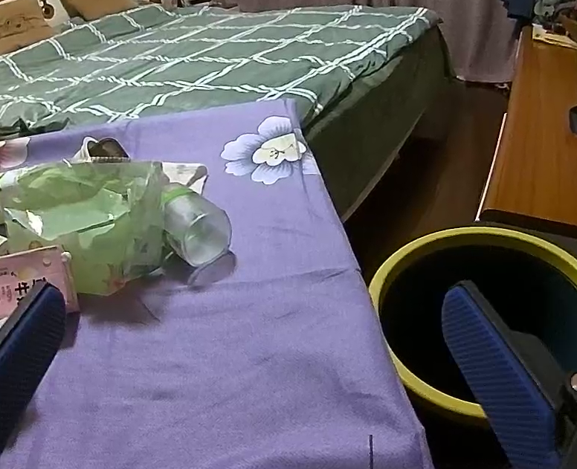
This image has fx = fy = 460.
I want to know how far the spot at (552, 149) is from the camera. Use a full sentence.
The z-distance from the camera to the spot at (552, 149) is 32.2 inches.

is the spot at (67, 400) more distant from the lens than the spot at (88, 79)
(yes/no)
No.

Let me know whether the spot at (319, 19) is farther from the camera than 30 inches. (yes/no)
Yes.

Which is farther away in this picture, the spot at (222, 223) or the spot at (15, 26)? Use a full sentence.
Of the spot at (222, 223) and the spot at (15, 26), the one sitting further away is the spot at (15, 26).

